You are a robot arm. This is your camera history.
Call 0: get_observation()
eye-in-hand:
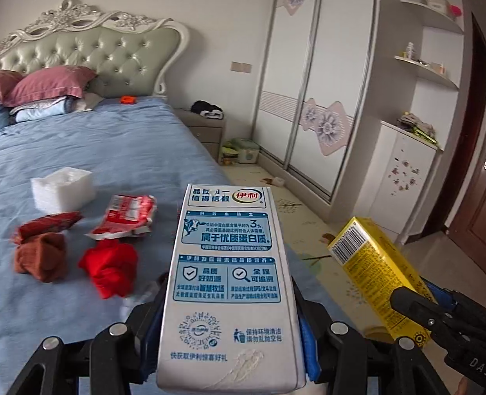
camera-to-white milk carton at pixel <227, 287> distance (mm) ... 88
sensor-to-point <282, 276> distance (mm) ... 95
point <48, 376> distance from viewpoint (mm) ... 36
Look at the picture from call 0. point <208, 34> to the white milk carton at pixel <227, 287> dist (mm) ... 2235
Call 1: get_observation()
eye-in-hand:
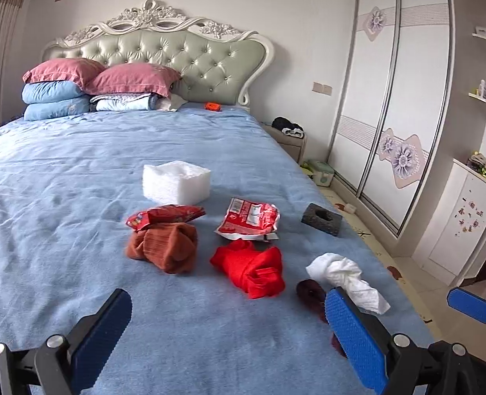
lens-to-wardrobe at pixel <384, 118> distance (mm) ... 1517
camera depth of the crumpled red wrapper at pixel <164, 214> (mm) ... 261
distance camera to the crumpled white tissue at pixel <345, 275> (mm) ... 251
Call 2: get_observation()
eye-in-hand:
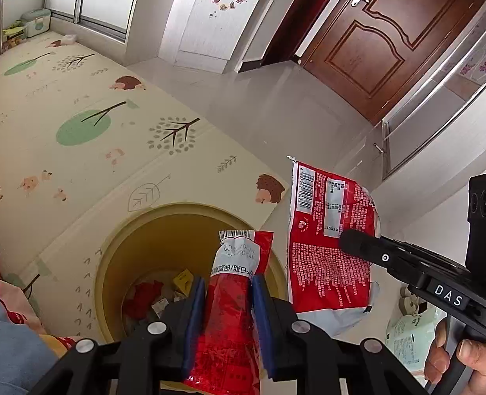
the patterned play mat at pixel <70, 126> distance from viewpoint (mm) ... 645
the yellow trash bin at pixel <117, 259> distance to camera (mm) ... 305
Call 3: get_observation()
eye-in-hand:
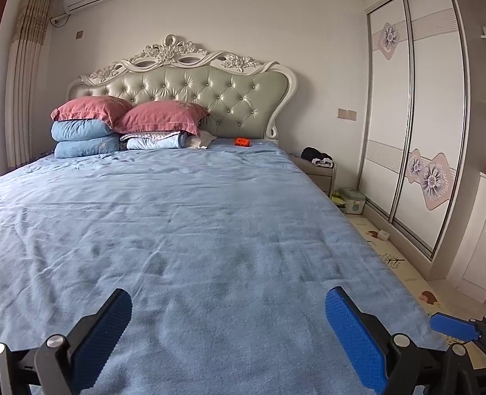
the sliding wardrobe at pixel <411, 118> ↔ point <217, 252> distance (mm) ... 1764
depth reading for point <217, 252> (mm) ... 394
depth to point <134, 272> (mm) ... 322
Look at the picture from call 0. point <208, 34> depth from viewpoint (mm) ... 1745
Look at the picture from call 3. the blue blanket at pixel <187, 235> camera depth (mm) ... 448
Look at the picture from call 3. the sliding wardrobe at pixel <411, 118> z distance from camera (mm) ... 1383
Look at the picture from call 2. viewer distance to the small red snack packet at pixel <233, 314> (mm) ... 103
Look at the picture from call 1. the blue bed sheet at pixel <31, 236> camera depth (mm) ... 235
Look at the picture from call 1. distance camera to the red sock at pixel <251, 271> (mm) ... 199
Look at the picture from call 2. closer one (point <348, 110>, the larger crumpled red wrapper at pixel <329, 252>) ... larger crumpled red wrapper at pixel <329, 252>
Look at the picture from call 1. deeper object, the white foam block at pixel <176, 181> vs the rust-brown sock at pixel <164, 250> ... white foam block
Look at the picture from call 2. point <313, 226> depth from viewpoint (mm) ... 167
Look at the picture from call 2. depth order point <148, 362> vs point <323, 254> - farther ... point <323, 254>
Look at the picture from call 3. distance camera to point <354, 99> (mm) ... 1971
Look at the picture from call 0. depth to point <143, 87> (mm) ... 1655
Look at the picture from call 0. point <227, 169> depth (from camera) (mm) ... 1984
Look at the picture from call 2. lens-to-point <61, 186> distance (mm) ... 533
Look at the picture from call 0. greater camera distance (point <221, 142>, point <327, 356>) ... point <221, 142>
